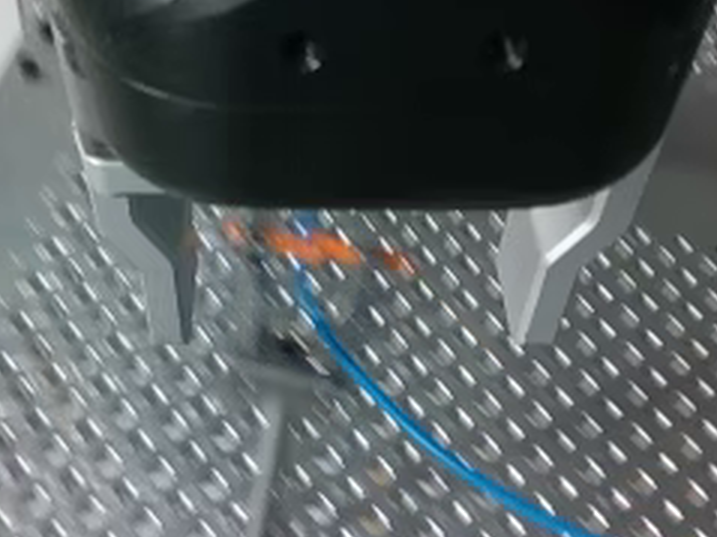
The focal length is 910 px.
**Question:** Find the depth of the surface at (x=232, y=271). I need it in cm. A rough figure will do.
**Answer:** Close to 40 centimetres.

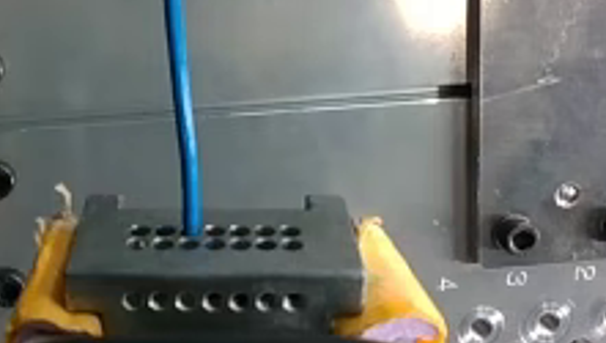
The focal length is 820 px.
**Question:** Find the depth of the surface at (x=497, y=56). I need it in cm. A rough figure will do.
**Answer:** Close to 23 centimetres.

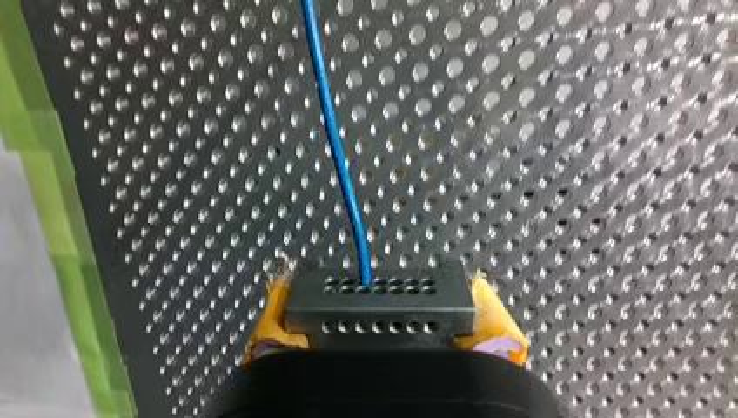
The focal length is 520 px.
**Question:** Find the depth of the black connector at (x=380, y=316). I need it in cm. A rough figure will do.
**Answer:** Close to 11 centimetres.

